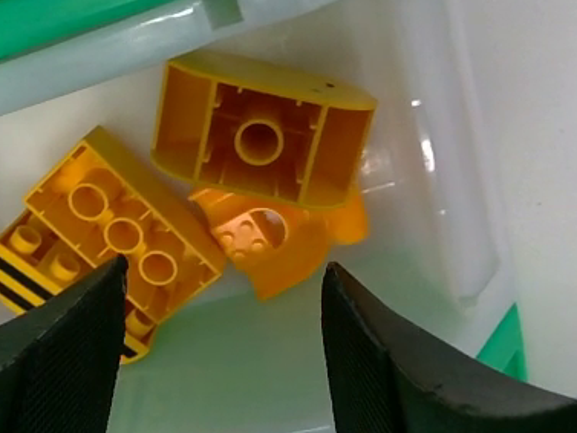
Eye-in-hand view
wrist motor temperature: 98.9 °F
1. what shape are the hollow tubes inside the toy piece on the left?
they're round, like little rings.
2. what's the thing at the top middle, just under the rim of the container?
an upside-down toy building block
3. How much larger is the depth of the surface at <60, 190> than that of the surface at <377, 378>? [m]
The surface at <60, 190> sits 0.105 meters further back.
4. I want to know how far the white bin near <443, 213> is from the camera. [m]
Maybe 0.173 meters.
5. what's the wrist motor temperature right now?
the wrist motor is at 98.9 °F.
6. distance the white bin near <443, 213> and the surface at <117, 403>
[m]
Estimated: 0.118 meters.
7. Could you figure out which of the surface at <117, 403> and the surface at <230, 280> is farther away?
Looks like the surface at <230, 280>.
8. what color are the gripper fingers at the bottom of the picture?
black
